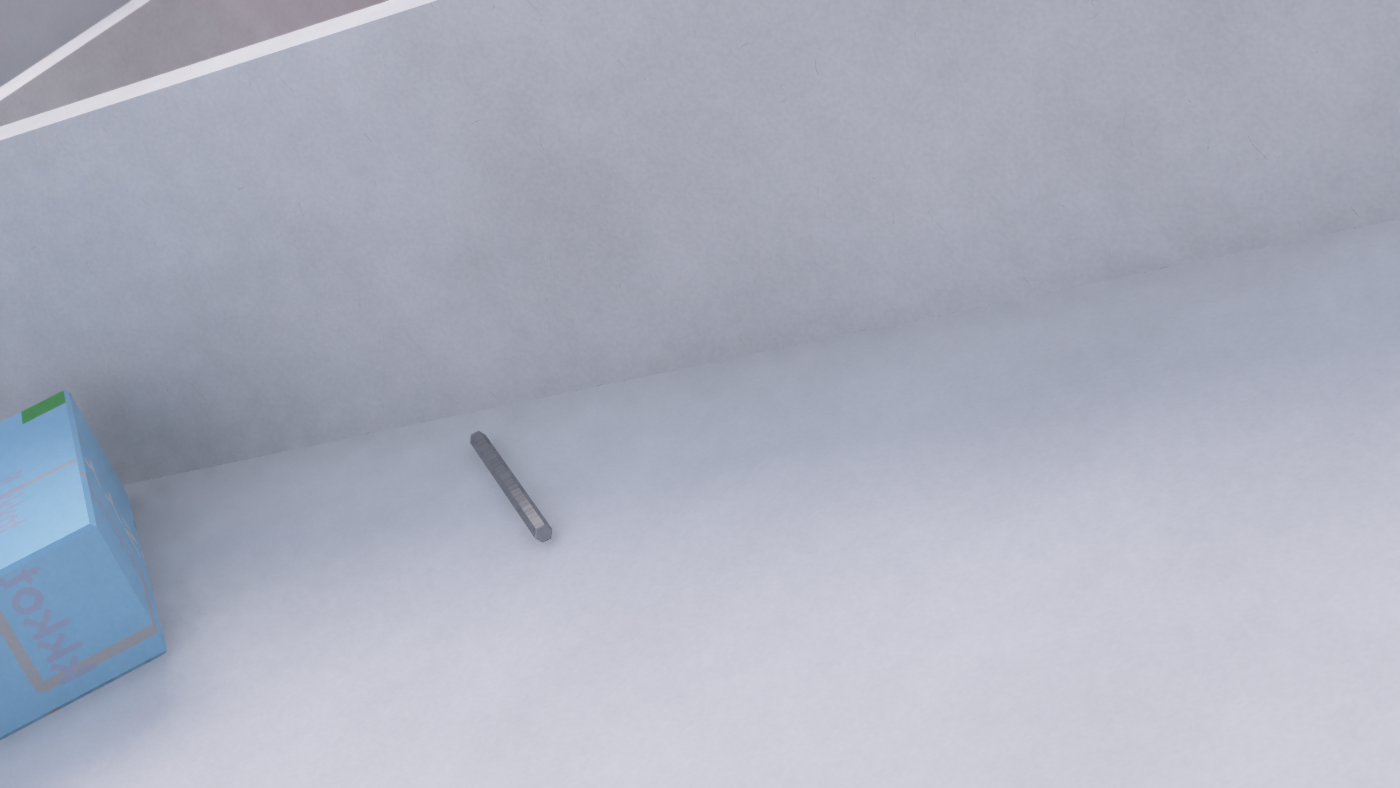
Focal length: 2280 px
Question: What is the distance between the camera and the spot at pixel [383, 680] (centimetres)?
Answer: About 33.8 cm from the camera.

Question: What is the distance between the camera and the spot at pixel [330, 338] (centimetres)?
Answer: About 42.6 cm from the camera.

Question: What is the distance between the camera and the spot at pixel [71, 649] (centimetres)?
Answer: About 37.4 cm from the camera.

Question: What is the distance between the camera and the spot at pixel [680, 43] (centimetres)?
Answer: About 36.8 cm from the camera.

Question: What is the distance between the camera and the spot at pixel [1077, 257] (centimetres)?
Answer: About 36.2 cm from the camera.

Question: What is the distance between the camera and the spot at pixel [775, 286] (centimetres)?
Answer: About 38.5 cm from the camera.

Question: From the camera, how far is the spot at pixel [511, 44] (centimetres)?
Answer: Around 37.9 cm.

